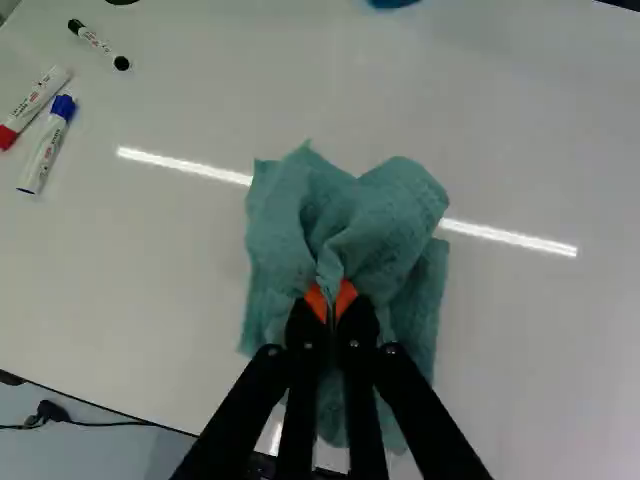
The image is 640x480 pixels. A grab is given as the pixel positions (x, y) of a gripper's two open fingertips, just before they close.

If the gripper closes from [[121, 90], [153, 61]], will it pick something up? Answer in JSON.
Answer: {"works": false, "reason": "misses"}

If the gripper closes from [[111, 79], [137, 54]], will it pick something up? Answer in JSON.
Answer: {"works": true}

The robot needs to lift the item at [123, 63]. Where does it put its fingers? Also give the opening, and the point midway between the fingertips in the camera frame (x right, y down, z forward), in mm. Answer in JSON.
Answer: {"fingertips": [[109, 82], [139, 52]], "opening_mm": 53, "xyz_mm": [-250, -223, 283]}

